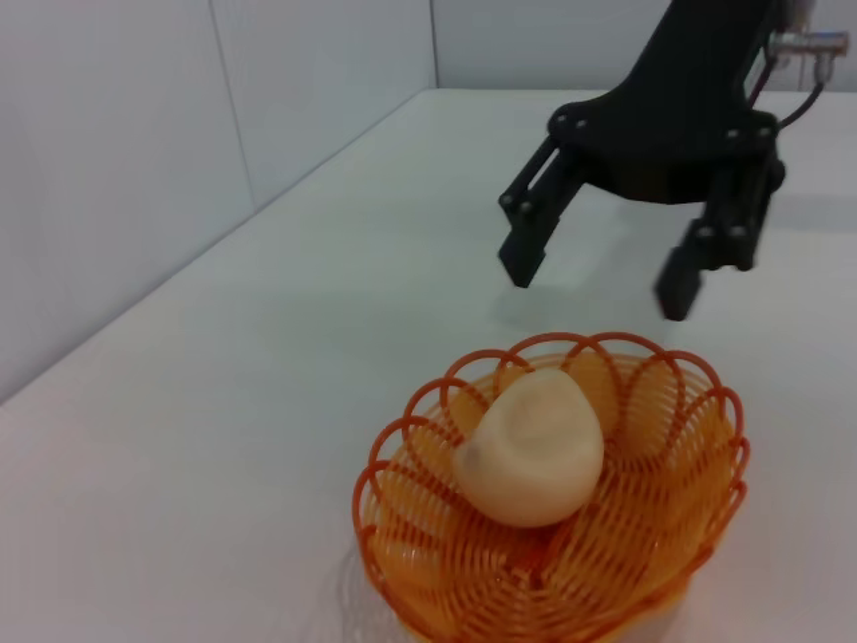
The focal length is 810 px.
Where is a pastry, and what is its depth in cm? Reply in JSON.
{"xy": [532, 449], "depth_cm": 28.7}
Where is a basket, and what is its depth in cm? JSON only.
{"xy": [403, 529], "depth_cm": 29.0}
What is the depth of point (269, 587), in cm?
30.2
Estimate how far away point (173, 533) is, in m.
0.331
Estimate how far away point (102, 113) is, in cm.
45.7
